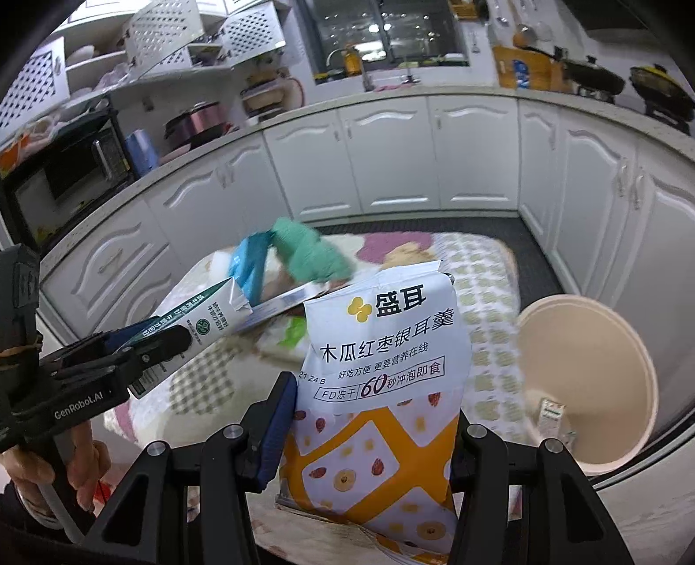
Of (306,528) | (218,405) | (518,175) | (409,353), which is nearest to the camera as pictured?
(409,353)

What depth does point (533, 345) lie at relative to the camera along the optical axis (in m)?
0.359

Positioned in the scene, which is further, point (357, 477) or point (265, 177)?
point (265, 177)

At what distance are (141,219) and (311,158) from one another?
0.991 metres

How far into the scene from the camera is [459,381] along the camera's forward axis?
0.076 metres

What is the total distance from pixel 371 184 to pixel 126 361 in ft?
4.906

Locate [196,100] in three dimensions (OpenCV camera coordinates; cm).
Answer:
(-97.2, -122.3, 127.7)

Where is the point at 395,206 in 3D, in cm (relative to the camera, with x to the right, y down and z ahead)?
(27.2, -44.1, 150.7)

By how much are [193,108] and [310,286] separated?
4.229 feet

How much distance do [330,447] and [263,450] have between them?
0.084 ft

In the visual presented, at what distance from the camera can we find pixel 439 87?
1.003 metres

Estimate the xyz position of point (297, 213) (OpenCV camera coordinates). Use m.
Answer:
(-0.314, -0.442, 1.682)

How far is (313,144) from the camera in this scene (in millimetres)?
1360

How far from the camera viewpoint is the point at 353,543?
123 millimetres

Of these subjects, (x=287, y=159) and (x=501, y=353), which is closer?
(x=501, y=353)

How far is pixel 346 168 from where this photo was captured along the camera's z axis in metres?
1.421

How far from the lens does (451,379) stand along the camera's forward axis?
0.078 m

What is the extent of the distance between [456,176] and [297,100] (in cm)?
124.8

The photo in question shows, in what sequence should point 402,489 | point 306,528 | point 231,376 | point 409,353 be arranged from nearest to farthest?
point 402,489 → point 409,353 → point 306,528 → point 231,376

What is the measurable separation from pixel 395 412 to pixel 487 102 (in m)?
1.466

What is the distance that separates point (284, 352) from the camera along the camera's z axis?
259 mm

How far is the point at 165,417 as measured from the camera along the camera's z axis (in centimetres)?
23.7
